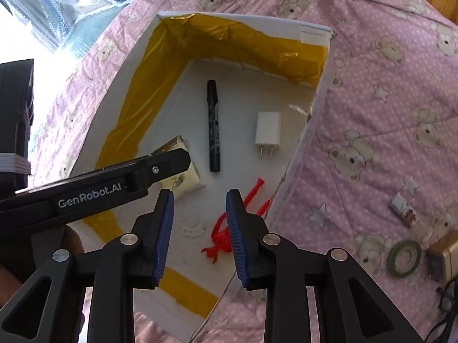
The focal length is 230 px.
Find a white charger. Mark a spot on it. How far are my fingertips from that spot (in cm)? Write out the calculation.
Where the fingertips would meet: at (199, 200), depth: about 12.9 cm
White charger: at (268, 121), depth: about 27.0 cm
Ahead = object depth - fingertip depth = 27.0 - 12.9 = 14.1 cm
Right of the fingertips: about 8.7 cm
Down from the fingertips: about -5.6 cm
Distance = sqrt(ahead^2 + right^2 + down^2) = sqrt(14.1^2 + 8.7^2 + (-5.6)^2) = 17.5 cm
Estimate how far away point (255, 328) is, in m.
0.204
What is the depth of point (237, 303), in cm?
22.9
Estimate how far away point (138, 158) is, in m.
0.156
